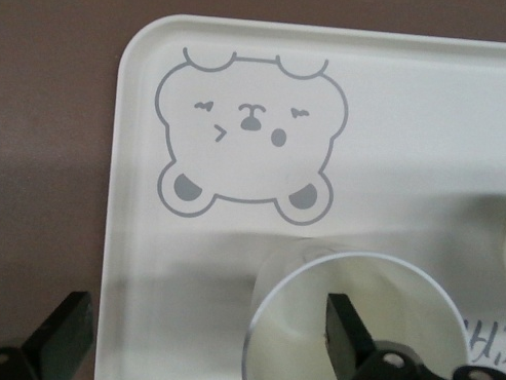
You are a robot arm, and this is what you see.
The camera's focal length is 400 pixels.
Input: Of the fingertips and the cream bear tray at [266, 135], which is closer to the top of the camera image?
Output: The cream bear tray at [266, 135] is nearer the top of the camera image than the fingertips.
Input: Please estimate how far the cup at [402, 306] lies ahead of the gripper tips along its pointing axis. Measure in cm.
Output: About 1.8 cm.
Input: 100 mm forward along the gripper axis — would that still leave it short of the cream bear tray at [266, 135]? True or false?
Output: False
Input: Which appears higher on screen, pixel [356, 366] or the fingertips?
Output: The fingertips are higher in the shot.
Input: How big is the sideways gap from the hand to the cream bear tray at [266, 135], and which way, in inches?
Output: Roughly 1.1 in to the right.
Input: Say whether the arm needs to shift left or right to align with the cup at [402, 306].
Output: It's right for the cup at [402, 306].
